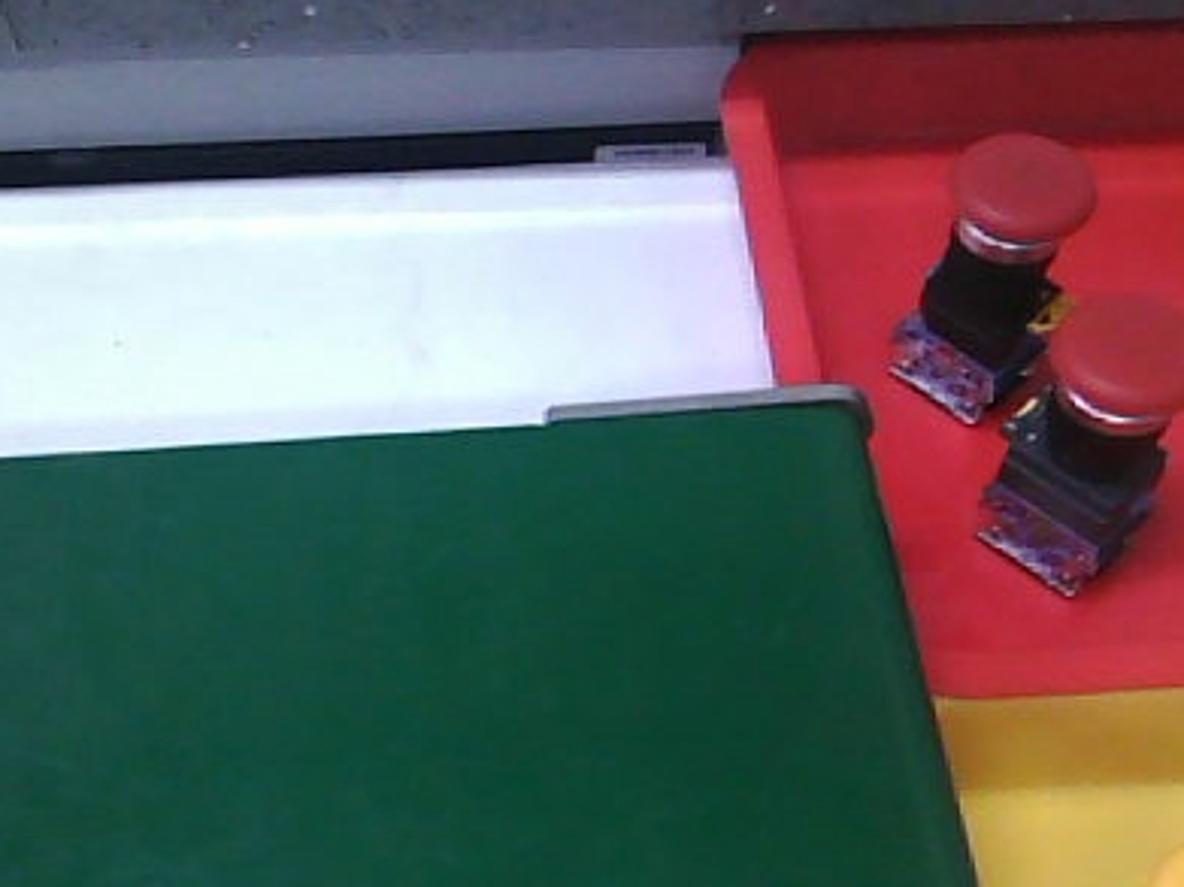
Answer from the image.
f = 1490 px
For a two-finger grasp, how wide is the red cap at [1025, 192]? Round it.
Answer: 4 centimetres
